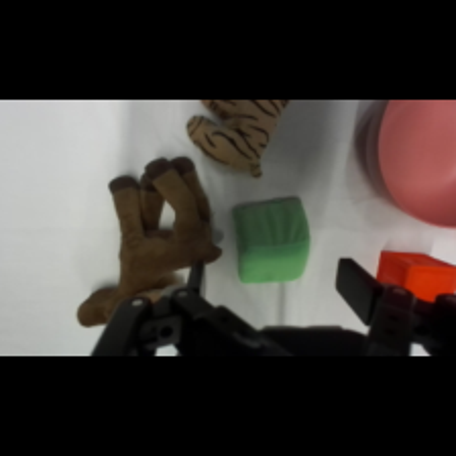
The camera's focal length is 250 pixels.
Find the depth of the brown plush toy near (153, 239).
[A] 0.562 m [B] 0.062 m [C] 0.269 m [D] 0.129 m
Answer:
C
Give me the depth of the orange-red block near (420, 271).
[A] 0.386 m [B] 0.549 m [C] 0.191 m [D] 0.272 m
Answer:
D
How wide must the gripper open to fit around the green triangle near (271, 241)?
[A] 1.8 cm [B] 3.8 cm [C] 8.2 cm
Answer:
C
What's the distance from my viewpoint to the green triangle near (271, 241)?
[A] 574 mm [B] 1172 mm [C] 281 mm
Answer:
C
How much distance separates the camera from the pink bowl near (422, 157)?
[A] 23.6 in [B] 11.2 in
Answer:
B
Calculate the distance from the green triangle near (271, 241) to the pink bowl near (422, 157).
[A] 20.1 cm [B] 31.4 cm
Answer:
A
